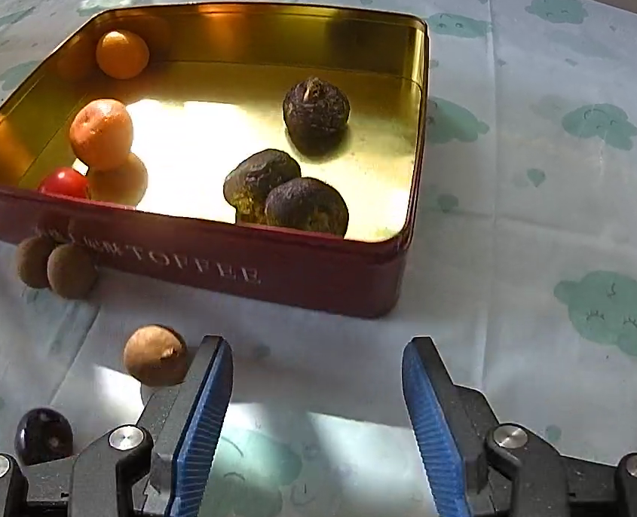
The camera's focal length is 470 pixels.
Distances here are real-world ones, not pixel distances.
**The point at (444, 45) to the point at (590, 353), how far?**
Looks like 24.7 cm.

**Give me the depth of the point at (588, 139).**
Its depth is about 25.4 cm.

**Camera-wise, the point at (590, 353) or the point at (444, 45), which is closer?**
The point at (590, 353).

